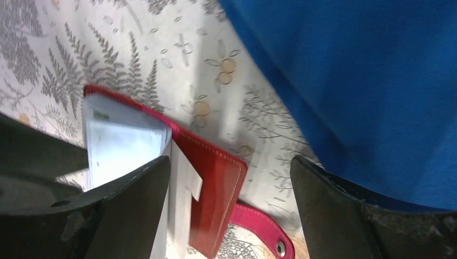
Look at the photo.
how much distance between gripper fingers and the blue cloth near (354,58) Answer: 90 millimetres
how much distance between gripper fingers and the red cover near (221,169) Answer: 27 millimetres
